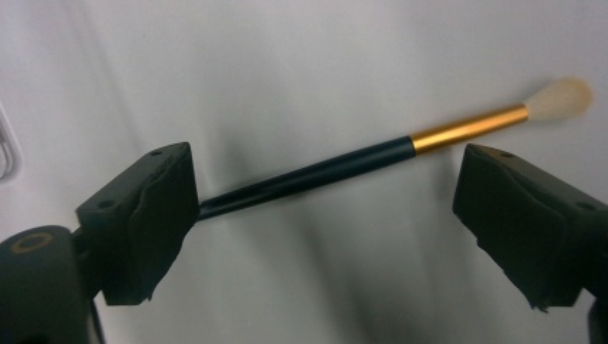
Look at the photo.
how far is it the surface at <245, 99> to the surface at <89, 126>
Approximately 5.7 cm.
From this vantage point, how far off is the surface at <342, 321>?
I'd say 11.1 cm.
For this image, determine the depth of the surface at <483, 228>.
8.2 cm from the camera.
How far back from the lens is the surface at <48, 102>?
10.9 cm or so.
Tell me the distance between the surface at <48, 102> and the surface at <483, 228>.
The distance is about 14.6 cm.
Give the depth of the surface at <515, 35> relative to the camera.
Roughly 9.7 cm.
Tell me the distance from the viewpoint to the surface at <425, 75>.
Maybe 10.0 cm.
